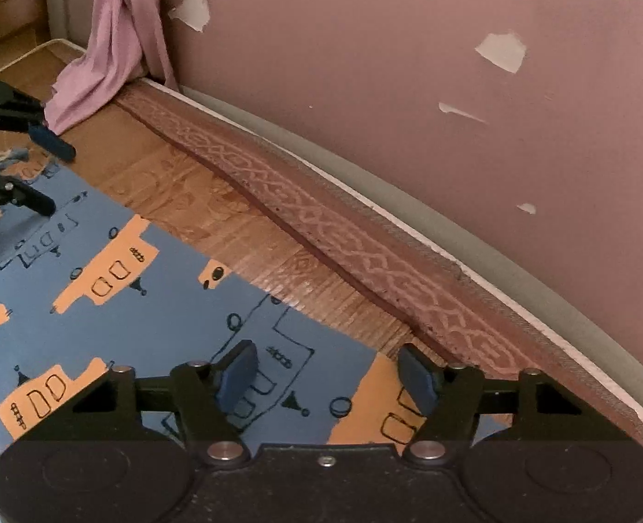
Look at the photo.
Question: Does the spot at pixel column 430, row 156 or the spot at pixel column 315, row 126 sit farther from the camera?
Answer: spot at pixel column 315, row 126

Question: How far from the camera would you say the spot at pixel column 266, row 311 is (centimetres)? Number only.
Answer: 18

Question: Between the spot at pixel column 430, row 156 and the spot at pixel column 266, row 311, what's the distance (centimetres)? Number only.
Answer: 15

